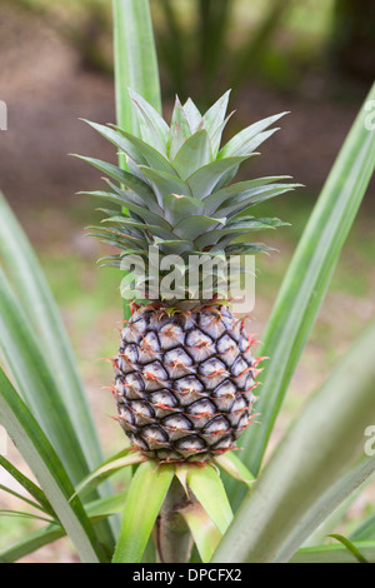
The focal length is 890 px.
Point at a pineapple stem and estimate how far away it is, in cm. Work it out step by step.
Location: (173, 527)
Edge pixels: (171, 562), (175, 478)
Apparent span = √((175 - 171)² + (562 - 478)²) = 84 px
Physical span ≈ 7.3 cm
Distance = focal length × physical span / apparent span = 890 × 7.3 / 84 = 77.3 cm
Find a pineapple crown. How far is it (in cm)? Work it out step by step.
Location: (184, 188)
Edge pixels: (89, 233), (286, 113)
Apparent span = √((286 - 89)² + (233 - 113)²) = 231 px
Physical span ≈ 17.9 cm
Distance = focal length × physical span / apparent span = 890 × 17.9 / 231 = 69.0 cm
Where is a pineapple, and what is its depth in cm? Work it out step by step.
Location: (184, 325)
Edge pixels: (176, 98), (184, 461)
Apparent span = √((184 - 176)² + (461 - 98)²) = 363 px
Physical span ≈ 28.5 cm
Distance = focal length × physical span / apparent span = 890 × 28.5 / 363 = 69.9 cm
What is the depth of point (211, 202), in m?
0.691
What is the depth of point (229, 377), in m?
0.705
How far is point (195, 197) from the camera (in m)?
0.686
